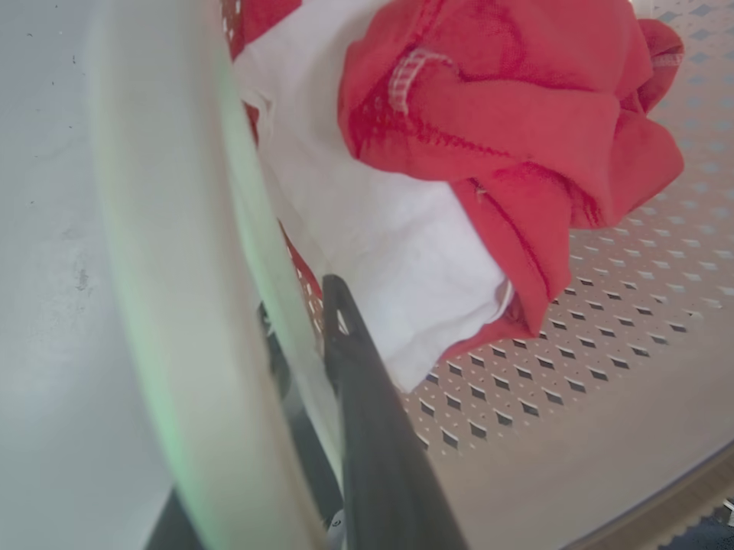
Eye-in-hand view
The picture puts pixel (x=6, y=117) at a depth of 0.23 m.
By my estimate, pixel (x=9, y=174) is 0.23 m from the camera.
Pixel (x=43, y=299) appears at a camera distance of 0.25 m.
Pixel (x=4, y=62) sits 0.23 m from the camera.
